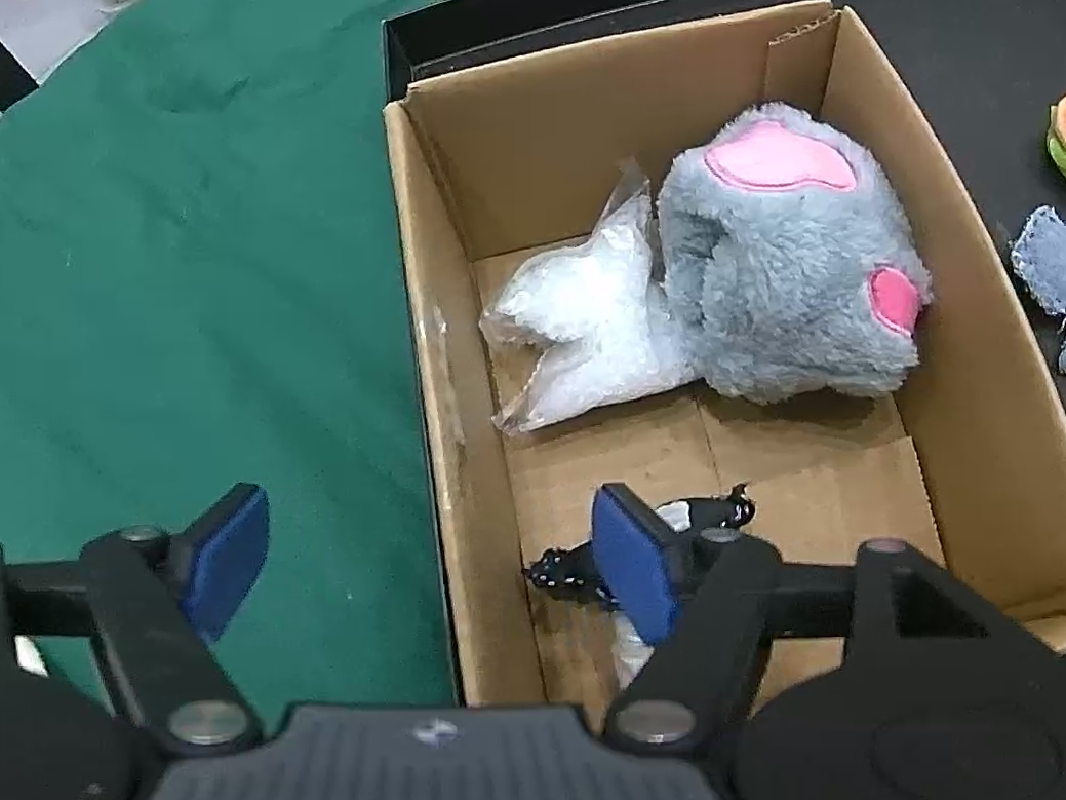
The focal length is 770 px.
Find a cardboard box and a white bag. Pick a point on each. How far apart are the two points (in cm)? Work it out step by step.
Cardboard box: pixel (1050, 412), depth ≈ 14.1 cm
White bag: pixel (576, 331), depth ≈ 24.7 cm
Difference across the image ≈ 10.6 cm
Depth difference = 24.7 − 14.1 = 10.6 cm
Distance = √(difference across the image² + depth difference²) = √(10.6² + 10.6²) = 15.0 cm
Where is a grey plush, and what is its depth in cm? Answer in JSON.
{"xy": [791, 267], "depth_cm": 19.1}
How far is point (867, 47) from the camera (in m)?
0.20
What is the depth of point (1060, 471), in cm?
13.7
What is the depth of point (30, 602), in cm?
8.4
